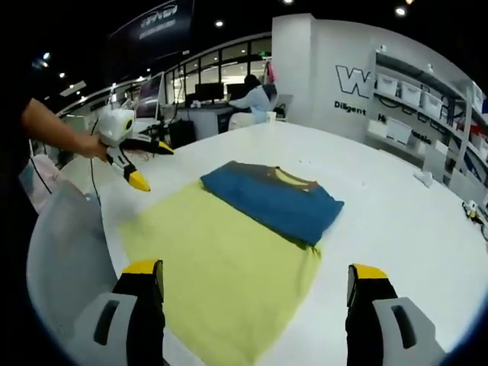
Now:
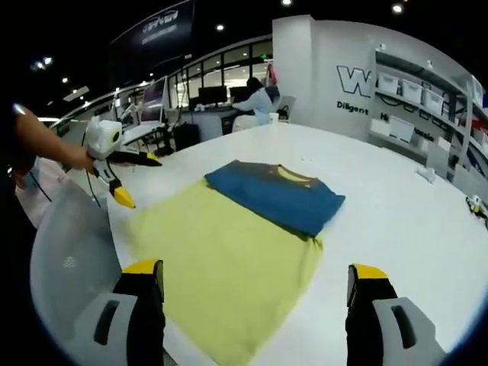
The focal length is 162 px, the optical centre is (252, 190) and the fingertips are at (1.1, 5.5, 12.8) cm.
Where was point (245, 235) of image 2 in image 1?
[242, 242]
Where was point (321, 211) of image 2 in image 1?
[319, 217]
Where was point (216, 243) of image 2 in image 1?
[213, 249]
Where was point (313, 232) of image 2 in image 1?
[311, 240]
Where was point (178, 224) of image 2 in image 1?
[173, 227]
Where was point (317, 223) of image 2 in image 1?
[316, 231]
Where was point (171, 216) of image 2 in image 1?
[166, 218]
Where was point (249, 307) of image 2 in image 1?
[248, 315]
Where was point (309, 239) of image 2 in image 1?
[308, 247]
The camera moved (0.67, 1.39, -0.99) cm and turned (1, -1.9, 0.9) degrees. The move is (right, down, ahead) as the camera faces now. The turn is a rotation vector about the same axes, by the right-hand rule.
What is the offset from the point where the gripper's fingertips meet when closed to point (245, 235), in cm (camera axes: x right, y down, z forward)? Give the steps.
In image 1: (242, 242)
Lens distortion: small
Without the rotation = (242, 242) rotated by (-1, 1.9, -0.9) degrees = (248, 245)
Parallax in y = 245 - 235 = 10 px
Pixels from centre = 245 - 190 = 55 px
Depth = (focal length × move down - pixels from centre × move ahead) / parallax = (162 × 1.39 - 55 × (-0.99)) / 10 = (225.18 - (-54.45)) / 10 = 279.63 / 10 = 28.0 cm
Right of the camera ≈ -1.4 cm
Down from the camera ≈ 8.0 cm
From the fingertips = (right, down, depth) - fingertips = (-1.4, 8.0, 28.0) - (1.1, 5.5, 12.8) = (-2.5, 2.5, 15.2) cm
Between the fingers? no
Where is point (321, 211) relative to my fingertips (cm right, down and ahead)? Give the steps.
In image 1: (319, 217)
Lens distortion: small
Without the rotation = (319, 217) rotated by (-1, 1.9, -0.9) degrees = (326, 219)
Parallax in y = 219 - 211 = 8 px, too small to triangulate
Estimated depth ≈ 30.1 cm
Right of the camera ≈ 13.6 cm
Down from the camera ≈ 4.1 cm
From the fingertips = (right, down, depth) - fingertips = (13.6, 4.1, 30.1) - (1.1, 5.5, 12.8) = (12.5, -1.4, 17.3) cm
Between the fingers? no
